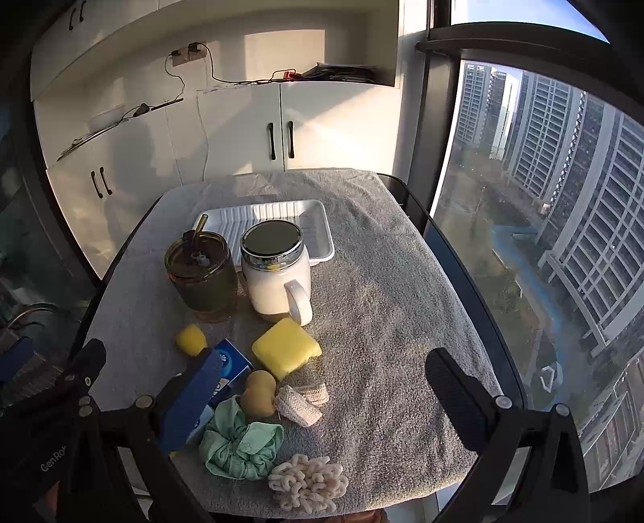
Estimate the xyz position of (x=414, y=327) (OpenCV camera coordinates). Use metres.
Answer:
(0.132, 0.069, 0.335)

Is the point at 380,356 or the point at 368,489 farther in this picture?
the point at 380,356

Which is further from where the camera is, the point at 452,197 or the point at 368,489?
the point at 452,197

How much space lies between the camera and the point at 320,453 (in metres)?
0.221

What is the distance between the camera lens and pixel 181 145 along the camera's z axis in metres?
0.642

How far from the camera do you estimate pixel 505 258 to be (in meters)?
0.718

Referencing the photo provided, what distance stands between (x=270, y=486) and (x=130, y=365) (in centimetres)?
27.1

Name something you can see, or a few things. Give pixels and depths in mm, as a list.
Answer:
- yellow egg sponge (192, 338): 280 mm
- cream chenille scrunchie (307, 484): 175 mm
- white ribbed tray (322, 230): 458 mm
- beige woven roll (301, 402): 231 mm
- tan gourd-shaped sponge (258, 392): 235 mm
- green scrunchie (241, 443): 183 mm

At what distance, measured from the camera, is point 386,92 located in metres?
0.605

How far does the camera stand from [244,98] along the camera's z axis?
574 mm

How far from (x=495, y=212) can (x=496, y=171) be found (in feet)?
0.507

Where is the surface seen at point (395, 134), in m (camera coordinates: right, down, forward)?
(0.252, -0.498, 0.720)

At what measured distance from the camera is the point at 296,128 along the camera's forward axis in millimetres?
676

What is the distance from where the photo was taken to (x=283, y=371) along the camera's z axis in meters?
0.269

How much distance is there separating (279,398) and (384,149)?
0.822 metres

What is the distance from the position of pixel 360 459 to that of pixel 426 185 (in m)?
0.854

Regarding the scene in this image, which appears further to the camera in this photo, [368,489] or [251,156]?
[251,156]

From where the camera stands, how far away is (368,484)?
19.3 cm
